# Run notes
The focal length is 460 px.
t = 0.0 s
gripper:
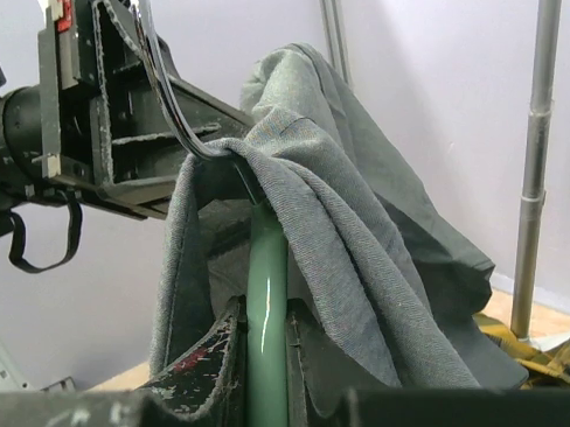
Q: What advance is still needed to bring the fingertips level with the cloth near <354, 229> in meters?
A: 0.006 m
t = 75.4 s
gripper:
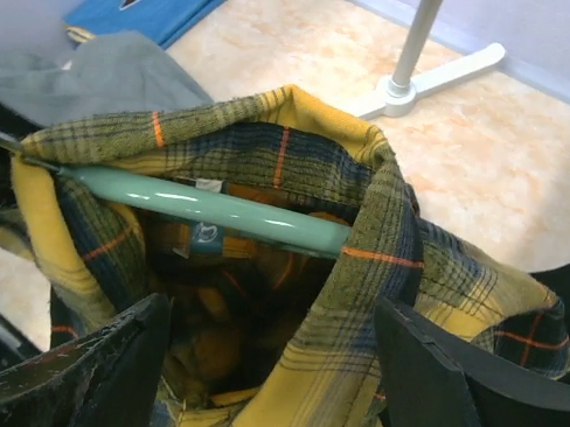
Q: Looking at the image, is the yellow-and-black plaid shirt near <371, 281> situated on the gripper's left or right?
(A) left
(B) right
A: (B)
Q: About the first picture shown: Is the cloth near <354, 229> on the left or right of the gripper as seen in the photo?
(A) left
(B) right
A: (B)
